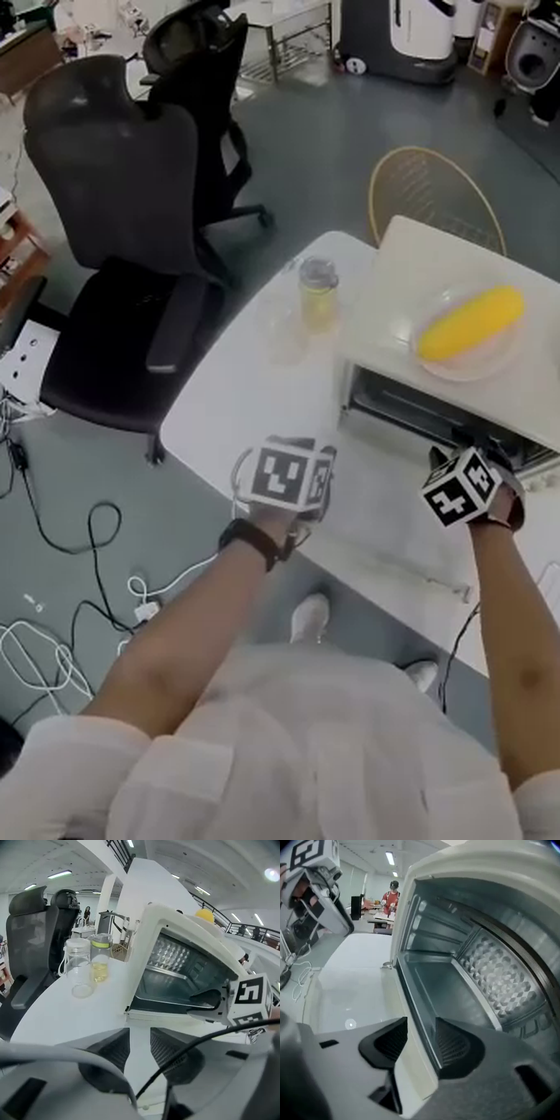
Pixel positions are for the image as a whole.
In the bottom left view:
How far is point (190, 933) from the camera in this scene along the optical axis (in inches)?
4.70

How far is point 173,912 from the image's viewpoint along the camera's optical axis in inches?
3.94

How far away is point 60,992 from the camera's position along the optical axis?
226mm

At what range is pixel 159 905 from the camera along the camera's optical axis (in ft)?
0.30

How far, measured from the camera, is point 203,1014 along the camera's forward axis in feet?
0.60

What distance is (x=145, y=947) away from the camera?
0.419 ft

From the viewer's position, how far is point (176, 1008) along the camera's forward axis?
29.1cm

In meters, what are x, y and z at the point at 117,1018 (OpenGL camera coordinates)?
(-0.060, -0.104, -0.221)

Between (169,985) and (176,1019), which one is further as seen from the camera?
(169,985)

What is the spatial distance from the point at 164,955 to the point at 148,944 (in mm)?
308

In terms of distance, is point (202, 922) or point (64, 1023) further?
point (64, 1023)

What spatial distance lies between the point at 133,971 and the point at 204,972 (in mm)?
365

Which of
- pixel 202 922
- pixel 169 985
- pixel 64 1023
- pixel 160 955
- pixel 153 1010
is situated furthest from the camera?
pixel 160 955

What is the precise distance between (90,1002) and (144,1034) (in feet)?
0.59

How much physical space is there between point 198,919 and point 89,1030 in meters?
0.33

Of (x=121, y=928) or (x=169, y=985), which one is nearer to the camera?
(x=169, y=985)

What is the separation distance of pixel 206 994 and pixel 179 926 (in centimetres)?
20.0

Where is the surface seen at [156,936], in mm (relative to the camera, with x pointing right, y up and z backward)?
(24, 64, -123)

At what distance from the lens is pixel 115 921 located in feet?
7.06

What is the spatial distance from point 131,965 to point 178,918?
10.2 cm

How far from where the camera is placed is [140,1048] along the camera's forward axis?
6.91 inches

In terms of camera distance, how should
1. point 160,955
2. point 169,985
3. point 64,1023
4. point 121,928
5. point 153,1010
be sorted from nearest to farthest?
point 64,1023 < point 153,1010 < point 169,985 < point 160,955 < point 121,928

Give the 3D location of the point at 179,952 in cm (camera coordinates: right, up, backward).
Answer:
(19.0, 13.5, -40.1)
